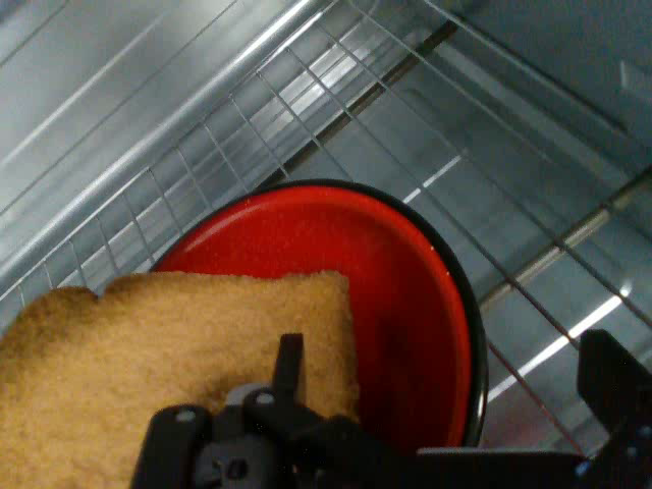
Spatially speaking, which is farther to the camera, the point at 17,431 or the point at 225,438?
the point at 17,431

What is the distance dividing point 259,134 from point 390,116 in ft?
0.266

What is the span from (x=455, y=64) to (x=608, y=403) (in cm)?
22.8

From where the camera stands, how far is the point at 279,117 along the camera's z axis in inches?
14.91

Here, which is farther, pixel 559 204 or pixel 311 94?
pixel 311 94

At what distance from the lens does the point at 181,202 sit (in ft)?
1.262

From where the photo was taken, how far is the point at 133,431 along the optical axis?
212 mm

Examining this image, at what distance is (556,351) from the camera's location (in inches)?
10.14

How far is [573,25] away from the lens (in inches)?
8.78

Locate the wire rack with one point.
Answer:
(256,122)

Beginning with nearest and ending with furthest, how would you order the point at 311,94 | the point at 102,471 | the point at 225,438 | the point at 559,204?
the point at 225,438 < the point at 102,471 < the point at 559,204 < the point at 311,94

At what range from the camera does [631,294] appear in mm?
252

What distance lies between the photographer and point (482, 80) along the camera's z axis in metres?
0.320

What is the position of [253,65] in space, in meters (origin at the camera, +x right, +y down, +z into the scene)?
(-0.047, -0.113, 0.392)

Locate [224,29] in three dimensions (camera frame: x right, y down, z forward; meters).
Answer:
(-0.062, -0.130, 0.375)

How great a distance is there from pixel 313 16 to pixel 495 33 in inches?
5.38

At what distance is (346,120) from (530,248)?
0.401ft

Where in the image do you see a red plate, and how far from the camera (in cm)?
[408, 295], 21.1 cm

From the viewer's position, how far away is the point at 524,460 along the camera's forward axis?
103 mm
